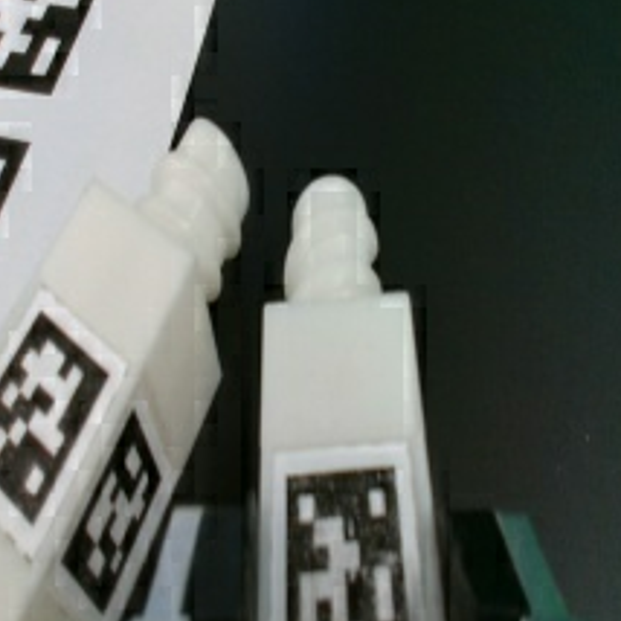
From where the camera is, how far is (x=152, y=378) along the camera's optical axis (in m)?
0.094

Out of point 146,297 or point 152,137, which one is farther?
point 152,137

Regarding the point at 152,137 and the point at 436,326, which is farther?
the point at 152,137

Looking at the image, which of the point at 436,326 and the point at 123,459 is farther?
the point at 436,326

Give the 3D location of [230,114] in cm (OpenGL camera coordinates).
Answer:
(-2.7, 3.8, -15.7)

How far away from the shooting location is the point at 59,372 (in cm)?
9.0

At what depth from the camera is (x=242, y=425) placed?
11.8 centimetres

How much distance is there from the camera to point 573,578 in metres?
0.103

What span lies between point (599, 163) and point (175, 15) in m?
0.151

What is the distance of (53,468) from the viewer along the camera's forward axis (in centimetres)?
8.3

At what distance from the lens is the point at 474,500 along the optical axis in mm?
109

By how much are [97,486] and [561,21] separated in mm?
174

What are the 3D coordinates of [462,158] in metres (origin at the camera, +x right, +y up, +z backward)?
(0.049, 0.028, -0.147)

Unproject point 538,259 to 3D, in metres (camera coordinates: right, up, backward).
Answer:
(0.066, 0.008, -0.132)

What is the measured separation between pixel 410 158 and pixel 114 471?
10.2 cm

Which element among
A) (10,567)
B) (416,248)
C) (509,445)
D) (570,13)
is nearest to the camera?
(10,567)

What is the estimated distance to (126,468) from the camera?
93 millimetres

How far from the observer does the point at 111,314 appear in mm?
93

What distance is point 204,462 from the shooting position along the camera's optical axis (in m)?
0.115

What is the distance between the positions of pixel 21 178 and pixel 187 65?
5.8 centimetres

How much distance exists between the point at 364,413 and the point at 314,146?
83 millimetres

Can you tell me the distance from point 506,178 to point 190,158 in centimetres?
9.6

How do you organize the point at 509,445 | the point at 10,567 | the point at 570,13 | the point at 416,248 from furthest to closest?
1. the point at 570,13
2. the point at 416,248
3. the point at 509,445
4. the point at 10,567
